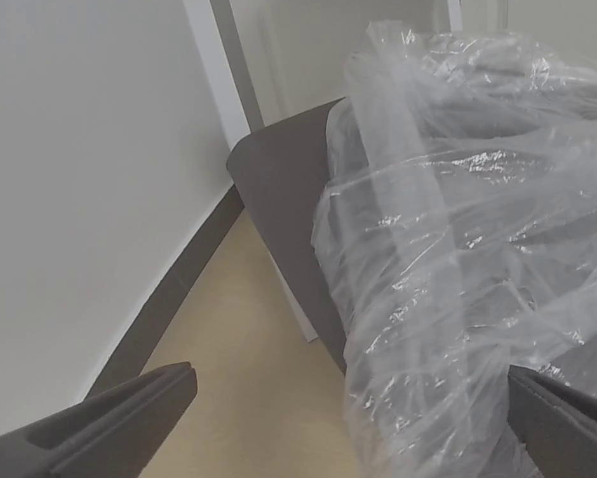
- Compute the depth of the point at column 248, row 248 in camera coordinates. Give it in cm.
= 87.1
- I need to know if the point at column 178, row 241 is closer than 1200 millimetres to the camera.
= Yes.
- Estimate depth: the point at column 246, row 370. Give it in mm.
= 615
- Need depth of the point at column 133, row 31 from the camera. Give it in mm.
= 566
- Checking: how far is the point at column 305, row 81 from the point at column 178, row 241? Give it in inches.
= 18.4
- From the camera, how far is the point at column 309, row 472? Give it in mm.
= 454
